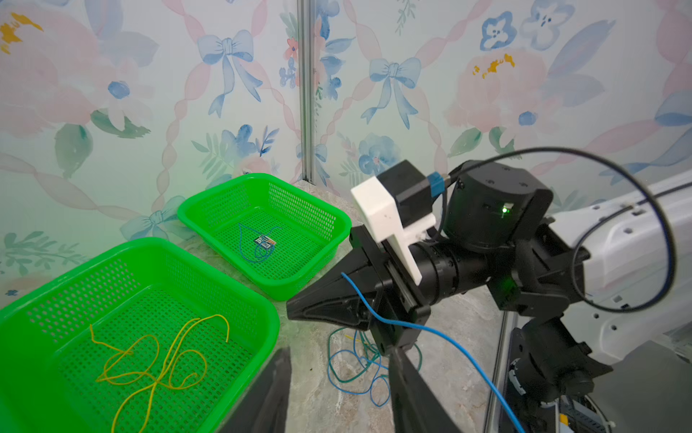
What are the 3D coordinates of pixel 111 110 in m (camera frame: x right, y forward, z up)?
(-0.419, 0.441, 0.187)

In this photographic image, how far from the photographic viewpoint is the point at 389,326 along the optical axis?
206 mm

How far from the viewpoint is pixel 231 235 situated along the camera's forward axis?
2.104 feet

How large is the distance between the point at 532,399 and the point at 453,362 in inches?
4.69

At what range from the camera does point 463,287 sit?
0.759 feet

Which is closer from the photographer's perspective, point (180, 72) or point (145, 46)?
point (145, 46)

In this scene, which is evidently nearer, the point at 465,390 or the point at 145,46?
the point at 465,390

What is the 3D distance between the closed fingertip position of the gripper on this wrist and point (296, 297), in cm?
11.1

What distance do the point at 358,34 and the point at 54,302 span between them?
0.799m

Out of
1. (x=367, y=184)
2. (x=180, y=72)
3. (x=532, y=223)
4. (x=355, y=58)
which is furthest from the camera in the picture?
(x=355, y=58)

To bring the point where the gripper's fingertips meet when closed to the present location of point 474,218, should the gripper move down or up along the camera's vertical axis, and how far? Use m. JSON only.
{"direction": "up", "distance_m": 0.051}

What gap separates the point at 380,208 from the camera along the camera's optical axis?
0.146 meters

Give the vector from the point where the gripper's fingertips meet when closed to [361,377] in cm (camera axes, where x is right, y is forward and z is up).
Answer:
(3.4, 31.2, -19.7)

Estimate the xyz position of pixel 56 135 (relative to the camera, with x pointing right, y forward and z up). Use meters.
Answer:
(-0.469, 0.397, 0.130)

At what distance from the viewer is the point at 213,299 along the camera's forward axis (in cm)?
45.1

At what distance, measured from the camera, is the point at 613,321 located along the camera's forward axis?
294 mm

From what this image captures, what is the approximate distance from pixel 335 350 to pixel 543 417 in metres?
0.336

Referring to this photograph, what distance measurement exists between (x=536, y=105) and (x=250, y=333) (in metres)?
0.681

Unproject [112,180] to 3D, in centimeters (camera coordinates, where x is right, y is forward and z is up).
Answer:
(-45.3, 48.0, 7.3)

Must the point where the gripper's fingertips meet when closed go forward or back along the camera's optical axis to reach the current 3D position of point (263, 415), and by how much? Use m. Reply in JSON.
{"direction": "back", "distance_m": 0.030}

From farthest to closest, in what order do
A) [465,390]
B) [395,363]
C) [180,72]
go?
[180,72] > [465,390] > [395,363]

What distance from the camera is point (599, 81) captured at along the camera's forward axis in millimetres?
421

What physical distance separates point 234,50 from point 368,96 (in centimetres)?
35.3

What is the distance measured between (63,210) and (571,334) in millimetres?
836

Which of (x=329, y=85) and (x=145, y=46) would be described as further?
(x=329, y=85)

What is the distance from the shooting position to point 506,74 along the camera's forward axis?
1.598 ft

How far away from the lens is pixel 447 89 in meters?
0.559
